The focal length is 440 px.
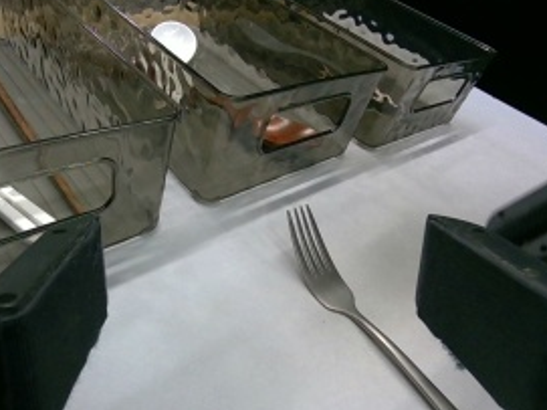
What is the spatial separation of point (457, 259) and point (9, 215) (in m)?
0.207

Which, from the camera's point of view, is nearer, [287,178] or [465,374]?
[465,374]

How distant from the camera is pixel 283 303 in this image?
0.233 meters

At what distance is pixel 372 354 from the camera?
0.739 feet

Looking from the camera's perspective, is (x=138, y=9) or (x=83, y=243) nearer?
(x=83, y=243)

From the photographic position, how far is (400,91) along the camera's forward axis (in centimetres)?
35.4

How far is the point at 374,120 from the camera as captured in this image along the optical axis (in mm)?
372

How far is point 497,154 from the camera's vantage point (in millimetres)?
445

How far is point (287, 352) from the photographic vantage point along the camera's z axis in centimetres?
21.1

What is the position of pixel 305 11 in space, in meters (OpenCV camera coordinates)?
(0.026, -0.160, 0.367)

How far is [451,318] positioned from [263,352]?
0.429 ft

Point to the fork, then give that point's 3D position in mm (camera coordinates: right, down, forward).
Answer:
(366, 320), at (48, 61, 236)

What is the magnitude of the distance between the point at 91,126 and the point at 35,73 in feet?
0.317

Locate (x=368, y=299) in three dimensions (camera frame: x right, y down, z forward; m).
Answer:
(0.053, 0.053, 0.252)

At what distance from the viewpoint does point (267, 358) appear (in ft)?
0.673

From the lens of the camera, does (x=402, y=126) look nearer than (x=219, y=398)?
No

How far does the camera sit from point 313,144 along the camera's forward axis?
0.314 metres

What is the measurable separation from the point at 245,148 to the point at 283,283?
0.267ft

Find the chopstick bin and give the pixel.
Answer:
[1,190]
